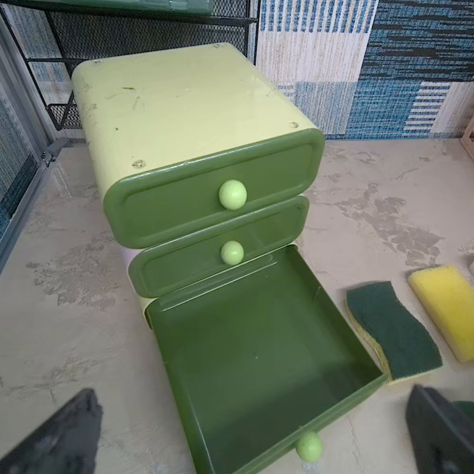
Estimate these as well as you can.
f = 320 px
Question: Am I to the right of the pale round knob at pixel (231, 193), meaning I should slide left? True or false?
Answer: True

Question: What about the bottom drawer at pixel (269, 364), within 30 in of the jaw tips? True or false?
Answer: True

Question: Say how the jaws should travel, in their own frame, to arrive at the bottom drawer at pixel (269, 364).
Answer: 0.4 in to the right, then 8.2 in down, then 7.7 in forward

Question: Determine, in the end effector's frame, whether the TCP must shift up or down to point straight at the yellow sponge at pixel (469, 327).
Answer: Down

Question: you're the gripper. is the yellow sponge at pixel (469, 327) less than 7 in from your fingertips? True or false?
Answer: False

